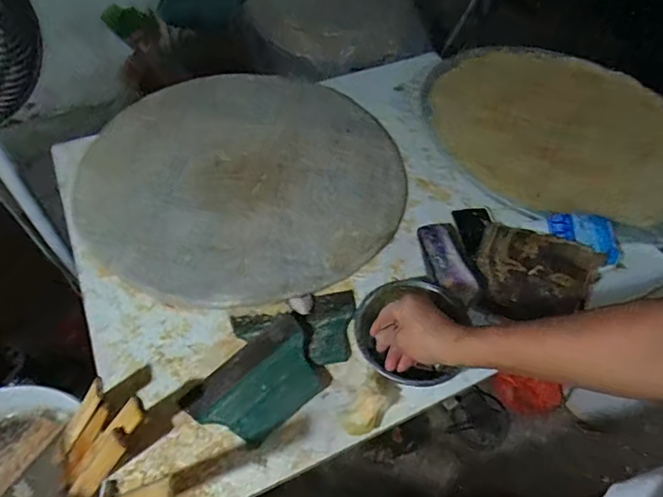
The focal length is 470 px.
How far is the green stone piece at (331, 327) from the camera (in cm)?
74.5
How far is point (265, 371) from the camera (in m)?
0.656
